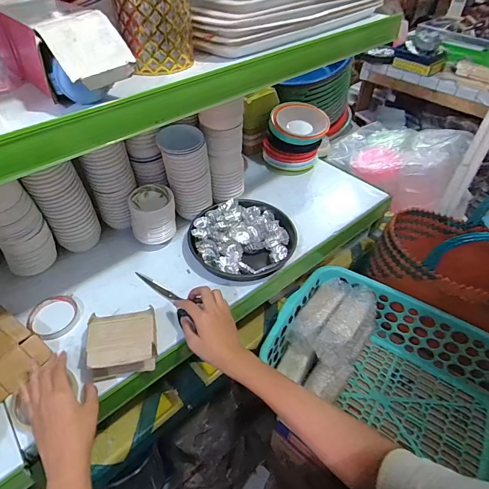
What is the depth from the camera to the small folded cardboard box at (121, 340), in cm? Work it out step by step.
Edge pixels: (152, 308), (93, 381)
True size across the view ≈ 14.7 cm
Apparent size = √((152 − 93)² + (381 − 308)²) = 94 px
Focal length ≈ 350 px
Depth = focal length × true size / apparent size = 350 × 14.7 / 94 = 54.7 cm
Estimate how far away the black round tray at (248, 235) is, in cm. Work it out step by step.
Edge pixels: (187, 240), (297, 240)
True size across the view ≈ 22.8 cm
Apparent size = 297 − 187 = 110 px
Depth = focal length × true size / apparent size = 350 × 22.8 / 110 = 72.5 cm
